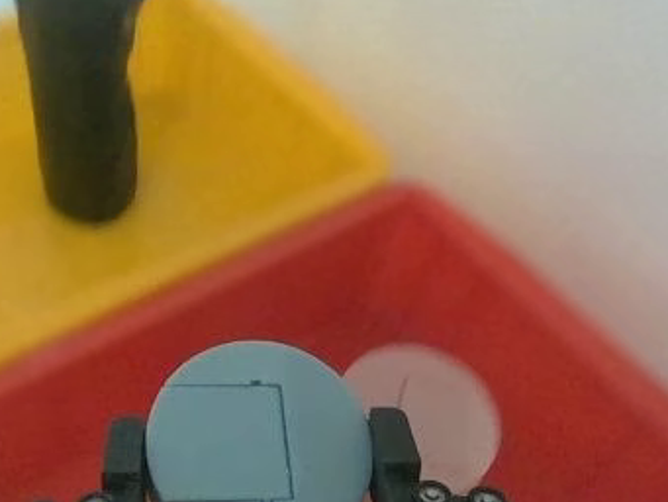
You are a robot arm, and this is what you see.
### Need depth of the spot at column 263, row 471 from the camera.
159 mm.

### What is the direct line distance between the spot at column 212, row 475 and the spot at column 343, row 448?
28 mm.

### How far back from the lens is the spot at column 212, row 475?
157 mm.

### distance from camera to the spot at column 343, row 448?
163 mm.

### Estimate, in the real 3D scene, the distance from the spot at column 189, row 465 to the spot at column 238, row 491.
11 mm.

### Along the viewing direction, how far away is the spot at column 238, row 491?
156 mm.

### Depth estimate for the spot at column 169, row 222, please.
454 mm.

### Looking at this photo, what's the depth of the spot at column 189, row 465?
157 mm.

